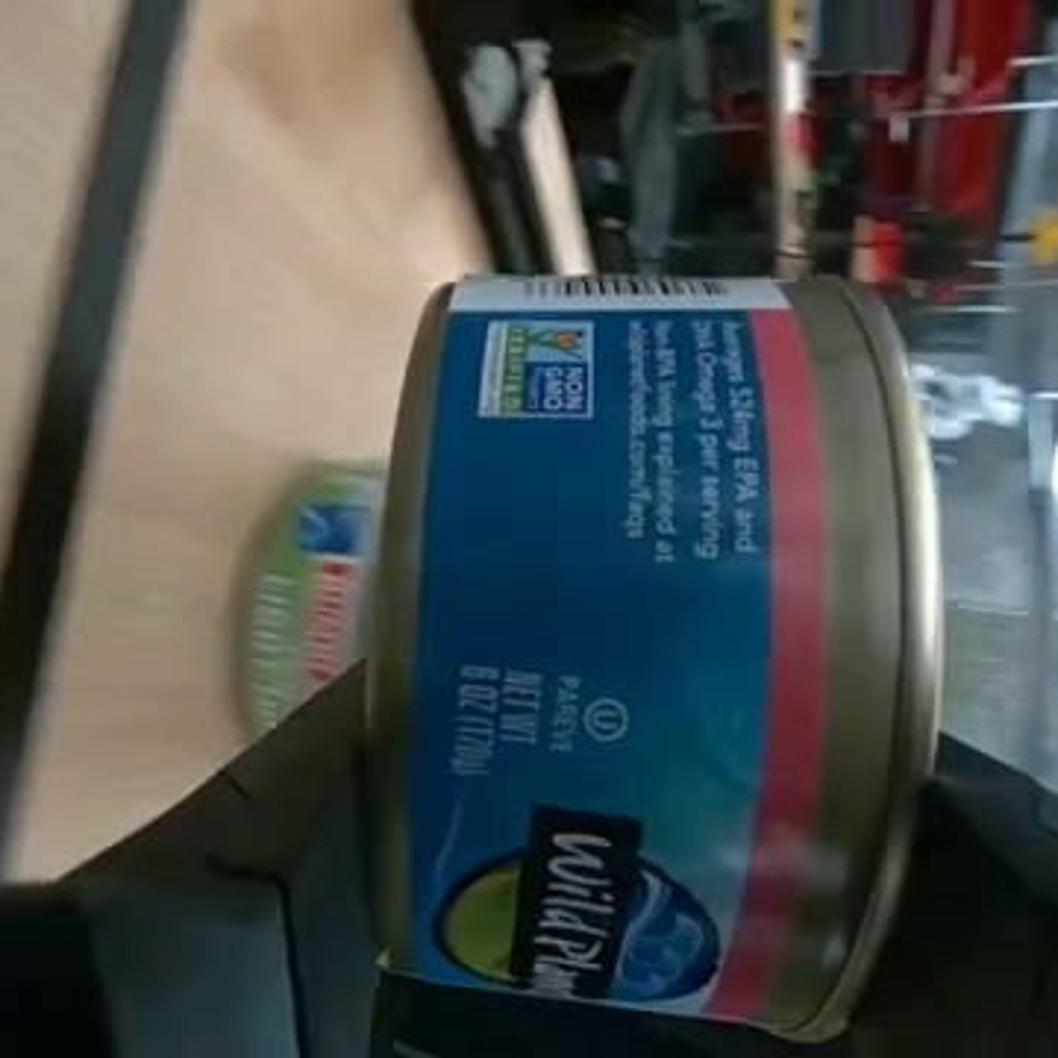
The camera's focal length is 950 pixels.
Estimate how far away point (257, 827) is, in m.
0.065
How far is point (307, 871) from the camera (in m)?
0.063
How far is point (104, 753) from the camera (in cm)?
17.6
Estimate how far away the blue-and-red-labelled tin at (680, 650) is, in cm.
7.7
